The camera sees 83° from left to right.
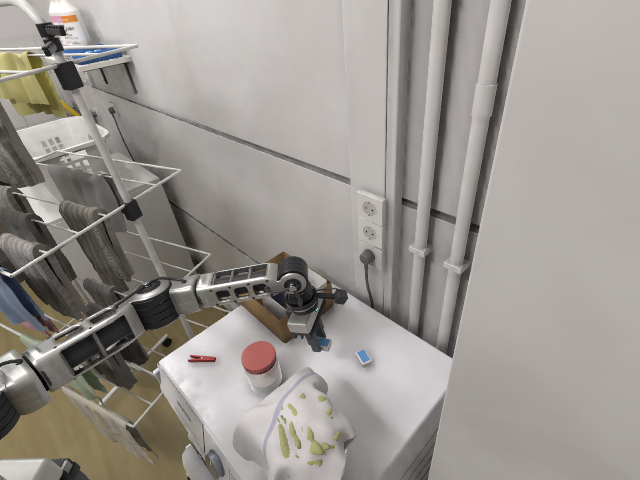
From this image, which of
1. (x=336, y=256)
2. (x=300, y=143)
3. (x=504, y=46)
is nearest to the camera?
(x=504, y=46)

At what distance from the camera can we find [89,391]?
1091 millimetres

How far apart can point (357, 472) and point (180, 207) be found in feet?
5.922

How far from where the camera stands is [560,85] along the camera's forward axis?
26.1cm

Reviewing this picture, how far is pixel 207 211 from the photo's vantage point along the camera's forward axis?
6.035 feet

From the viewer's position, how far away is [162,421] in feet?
5.669

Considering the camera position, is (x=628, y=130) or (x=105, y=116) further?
(x=105, y=116)

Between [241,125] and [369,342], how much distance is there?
797 mm

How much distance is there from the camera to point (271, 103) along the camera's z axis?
3.381 ft

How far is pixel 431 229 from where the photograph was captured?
825 mm

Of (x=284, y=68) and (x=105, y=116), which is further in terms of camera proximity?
(x=105, y=116)

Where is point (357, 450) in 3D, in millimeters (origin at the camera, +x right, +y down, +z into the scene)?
(77, 432, 747)

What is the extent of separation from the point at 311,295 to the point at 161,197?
151.2 centimetres

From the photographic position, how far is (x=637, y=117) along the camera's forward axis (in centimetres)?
23.9

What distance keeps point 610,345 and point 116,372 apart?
1.207 metres

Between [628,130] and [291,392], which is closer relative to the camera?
[628,130]

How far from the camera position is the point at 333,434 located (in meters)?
0.599

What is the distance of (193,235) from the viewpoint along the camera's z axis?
87.58 inches

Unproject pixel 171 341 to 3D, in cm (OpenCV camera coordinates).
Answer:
(-85.4, 58.4, 209.3)

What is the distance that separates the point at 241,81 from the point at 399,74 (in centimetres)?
59.1

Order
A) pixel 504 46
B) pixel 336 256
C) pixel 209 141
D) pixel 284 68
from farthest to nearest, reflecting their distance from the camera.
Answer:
pixel 209 141
pixel 336 256
pixel 284 68
pixel 504 46

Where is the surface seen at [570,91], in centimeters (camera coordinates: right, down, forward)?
(17.8, -10.5, 25.8)

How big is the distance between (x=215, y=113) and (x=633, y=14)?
1253 millimetres
